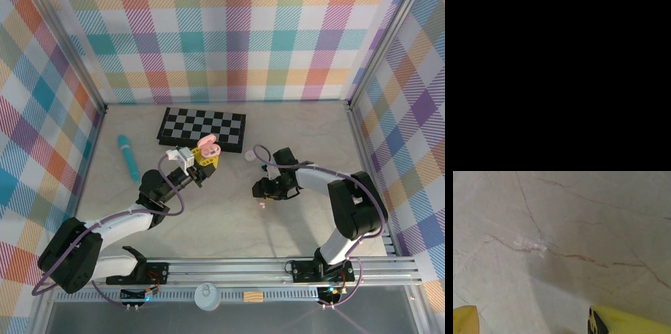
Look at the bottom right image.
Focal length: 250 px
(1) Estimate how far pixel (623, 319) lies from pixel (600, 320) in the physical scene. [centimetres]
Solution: 0.7 centimetres
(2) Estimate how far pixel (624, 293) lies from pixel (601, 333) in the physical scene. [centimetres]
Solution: 1.7 centimetres
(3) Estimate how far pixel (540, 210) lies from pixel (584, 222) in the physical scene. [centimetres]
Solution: 1.8 centimetres
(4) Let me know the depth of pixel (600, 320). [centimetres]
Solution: 8.4 centimetres
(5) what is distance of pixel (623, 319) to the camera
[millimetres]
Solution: 83 millimetres
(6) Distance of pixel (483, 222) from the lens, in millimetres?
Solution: 110 millimetres
